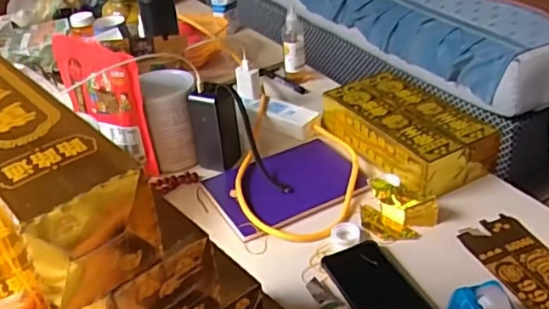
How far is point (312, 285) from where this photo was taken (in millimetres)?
655

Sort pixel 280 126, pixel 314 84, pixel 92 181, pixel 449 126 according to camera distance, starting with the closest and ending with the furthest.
pixel 92 181 → pixel 449 126 → pixel 280 126 → pixel 314 84

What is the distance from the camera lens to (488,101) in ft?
4.634

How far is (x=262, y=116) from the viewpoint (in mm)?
965

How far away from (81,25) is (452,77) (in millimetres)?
913

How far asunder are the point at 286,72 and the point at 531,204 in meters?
0.533

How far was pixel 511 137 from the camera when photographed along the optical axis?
143.0 centimetres

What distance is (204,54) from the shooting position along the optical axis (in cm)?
116.7

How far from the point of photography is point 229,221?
2.512 feet

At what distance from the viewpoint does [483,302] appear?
0.558m

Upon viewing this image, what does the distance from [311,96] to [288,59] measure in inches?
3.35

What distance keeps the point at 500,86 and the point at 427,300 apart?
2.961 ft

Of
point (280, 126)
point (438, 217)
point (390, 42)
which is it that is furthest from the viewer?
point (390, 42)

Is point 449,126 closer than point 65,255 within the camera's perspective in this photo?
No

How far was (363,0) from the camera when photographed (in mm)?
1823

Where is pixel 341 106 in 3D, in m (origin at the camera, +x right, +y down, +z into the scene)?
(0.107, -0.077, 0.899)

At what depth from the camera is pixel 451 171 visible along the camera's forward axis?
78.4cm

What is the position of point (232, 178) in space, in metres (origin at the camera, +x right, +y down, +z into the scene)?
(-0.064, 0.037, 0.855)

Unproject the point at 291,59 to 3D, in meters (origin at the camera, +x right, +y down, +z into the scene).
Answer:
(0.034, -0.185, 1.097)

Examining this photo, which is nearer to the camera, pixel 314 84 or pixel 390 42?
pixel 314 84

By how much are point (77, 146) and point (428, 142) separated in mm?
652

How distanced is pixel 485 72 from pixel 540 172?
1.435 ft

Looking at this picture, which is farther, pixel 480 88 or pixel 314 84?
pixel 480 88
